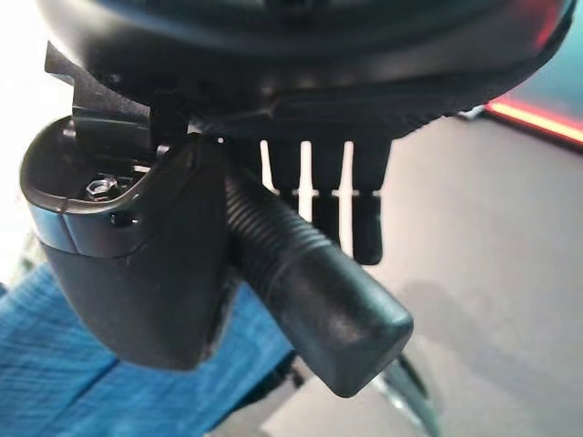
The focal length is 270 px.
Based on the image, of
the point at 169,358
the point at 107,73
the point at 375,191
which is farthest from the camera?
the point at 375,191

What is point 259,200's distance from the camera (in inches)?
3.33

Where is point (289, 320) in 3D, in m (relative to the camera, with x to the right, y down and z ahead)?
(0.000, 0.024, 0.072)

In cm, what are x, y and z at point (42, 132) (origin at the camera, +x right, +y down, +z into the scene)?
(-5.1, -2.0, 5.6)

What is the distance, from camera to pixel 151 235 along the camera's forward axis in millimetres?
55

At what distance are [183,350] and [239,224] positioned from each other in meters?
0.037

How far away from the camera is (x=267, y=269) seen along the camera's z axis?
7.5cm

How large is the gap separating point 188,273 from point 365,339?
0.044 meters

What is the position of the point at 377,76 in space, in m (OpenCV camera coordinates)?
(0.017, -0.030, 0.054)

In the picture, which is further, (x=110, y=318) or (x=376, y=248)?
(x=376, y=248)

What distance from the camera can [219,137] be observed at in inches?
3.23

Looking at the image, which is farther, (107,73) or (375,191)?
(375,191)

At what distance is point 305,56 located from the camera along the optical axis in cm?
4.9

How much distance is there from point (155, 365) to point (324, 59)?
3.26 inches

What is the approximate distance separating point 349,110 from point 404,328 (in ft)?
0.172

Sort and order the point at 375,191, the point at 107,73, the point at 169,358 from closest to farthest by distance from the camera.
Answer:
the point at 107,73, the point at 169,358, the point at 375,191

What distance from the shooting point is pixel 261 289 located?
0.077m

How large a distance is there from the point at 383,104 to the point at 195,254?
0.181 ft

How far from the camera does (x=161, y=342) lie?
2.73 inches

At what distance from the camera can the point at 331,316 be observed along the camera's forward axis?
0.067 metres

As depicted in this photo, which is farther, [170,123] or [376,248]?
[376,248]

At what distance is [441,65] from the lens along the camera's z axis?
2.08 inches
